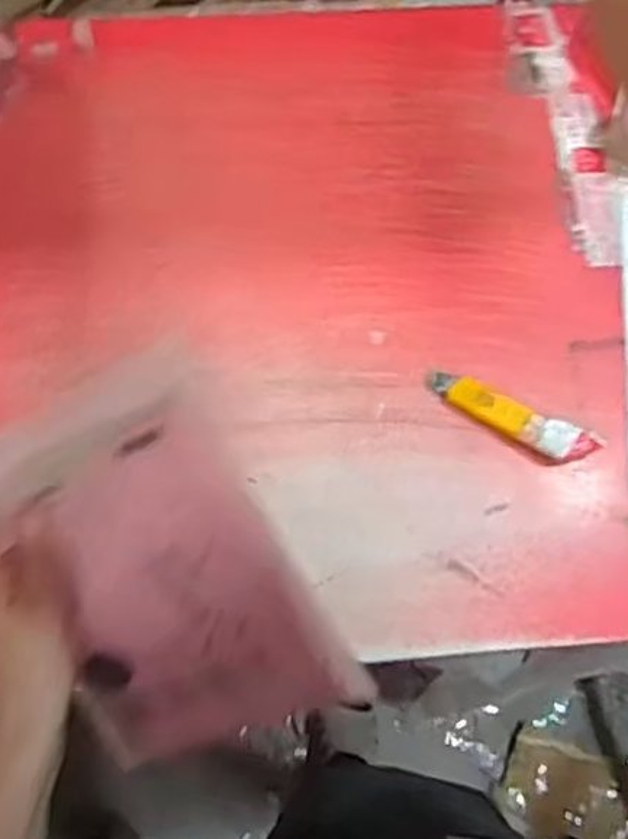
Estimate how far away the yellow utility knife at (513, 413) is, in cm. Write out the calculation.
Edges: (426, 380), (590, 454)
Real size parallel to the image plane ≈ 17.0 cm
Size in pixels = √((590 - 426)² + (454 - 380)²) = 180 px
Focal length ≈ 900 px
Distance from the camera = focal length × real size / size in pixels = 900 × 17.0 / 180 = 85.0 cm
